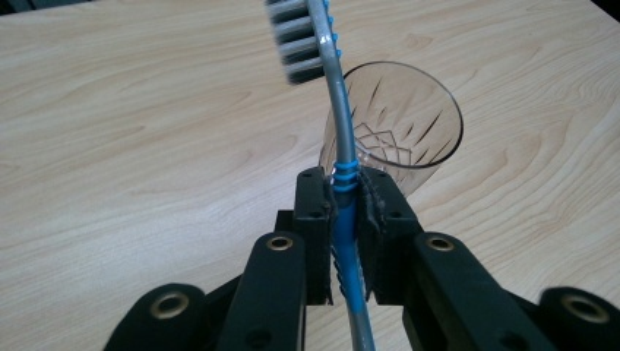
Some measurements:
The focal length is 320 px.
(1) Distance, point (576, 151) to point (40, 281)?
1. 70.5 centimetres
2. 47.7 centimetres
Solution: 2.
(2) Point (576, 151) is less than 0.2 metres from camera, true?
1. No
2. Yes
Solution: 1.
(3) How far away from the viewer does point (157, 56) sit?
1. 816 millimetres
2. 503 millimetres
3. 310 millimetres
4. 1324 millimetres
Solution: 3.
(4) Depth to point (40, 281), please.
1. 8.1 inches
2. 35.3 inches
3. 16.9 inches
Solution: 1.
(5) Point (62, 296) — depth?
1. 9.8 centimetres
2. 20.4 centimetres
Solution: 2.
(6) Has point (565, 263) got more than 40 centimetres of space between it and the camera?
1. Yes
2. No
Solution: 2.
